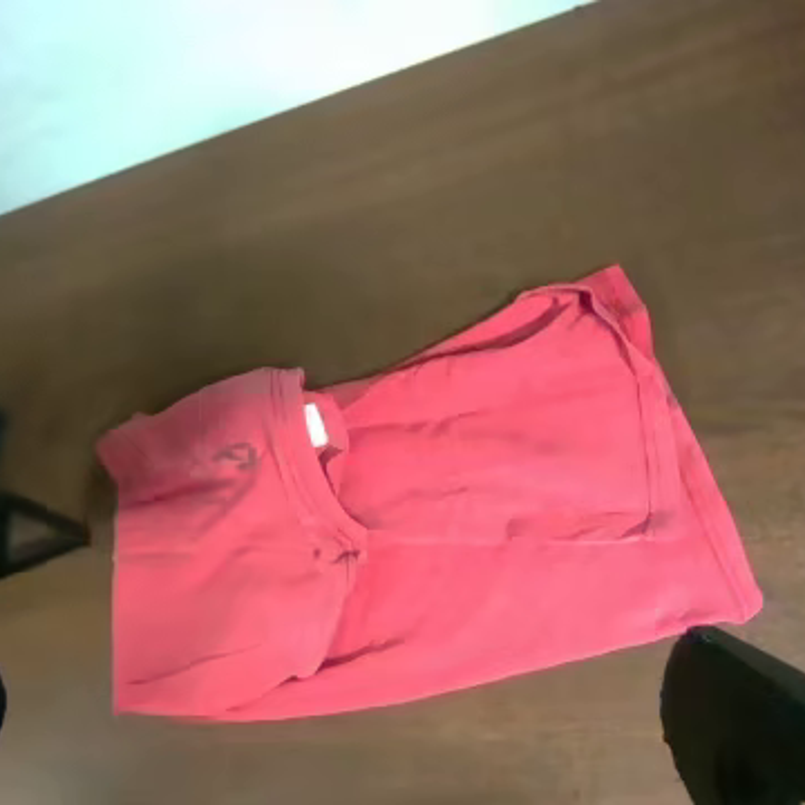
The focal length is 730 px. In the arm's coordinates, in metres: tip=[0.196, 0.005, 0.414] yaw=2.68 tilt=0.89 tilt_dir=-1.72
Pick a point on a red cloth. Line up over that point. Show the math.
Red cloth: pixel (499, 540)
Where the gripper would land: (560, 701)
Error right in the image ≈ -0.030 m
Error up in the image ≈ 0.106 m
Image right, in the arm's axes = (cos(yaw), sin(yaw)) = (cos(2.68), sin(2.68)) = (-0.895, 0.445)
Image up, in the arm's axes = (-sin(yaw), cos(yaw)) = (-0.445, -0.895)
Move = error right × image right + error up × image up = -0.030 × (-0.895, 0.445) + 0.106 × (-0.445, -0.895) = (-0.020, -0.108) m
New position = tip + move = (0.196, 0.005) + (-0.020, -0.108) = (0.176, -0.103) m
Length of the move = √((-0.020)² + (-0.108)²) = 0.110 m
Lined up before the move (within 0.02 m)? 0.110 ≥ 0.02, so no
